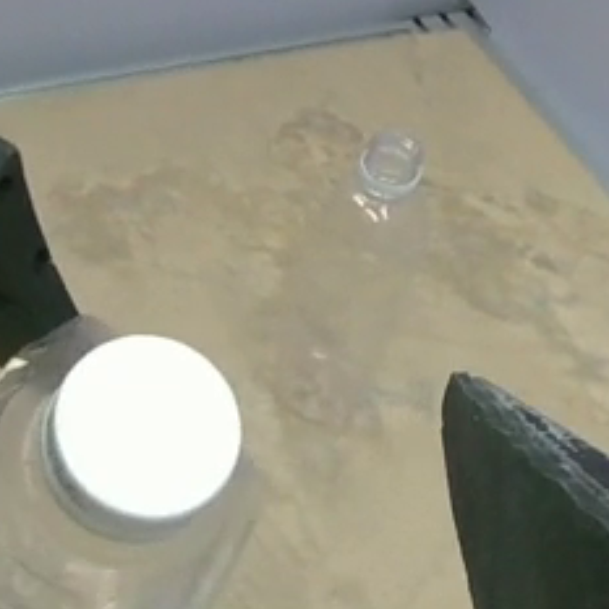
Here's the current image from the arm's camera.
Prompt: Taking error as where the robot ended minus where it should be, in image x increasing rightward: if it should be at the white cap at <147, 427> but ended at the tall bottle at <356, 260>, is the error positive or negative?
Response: Positive.

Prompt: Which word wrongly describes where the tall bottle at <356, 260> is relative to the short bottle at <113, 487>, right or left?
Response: Left.

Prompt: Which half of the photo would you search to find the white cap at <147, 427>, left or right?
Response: Left.

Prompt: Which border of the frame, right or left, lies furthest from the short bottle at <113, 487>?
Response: Right.

